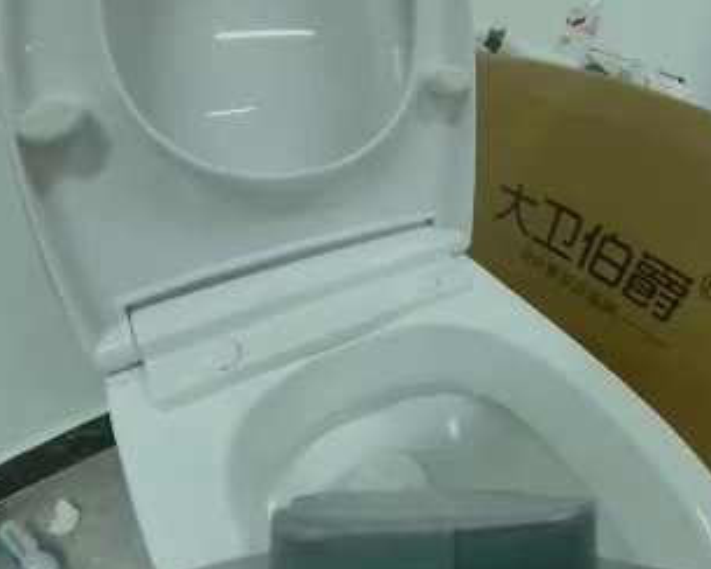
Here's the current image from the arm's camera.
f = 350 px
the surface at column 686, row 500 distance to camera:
0.147 m.
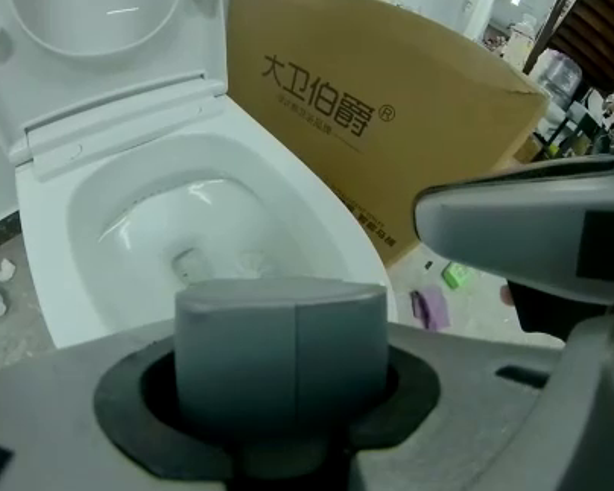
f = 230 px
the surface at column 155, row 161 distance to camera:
0.289 m.
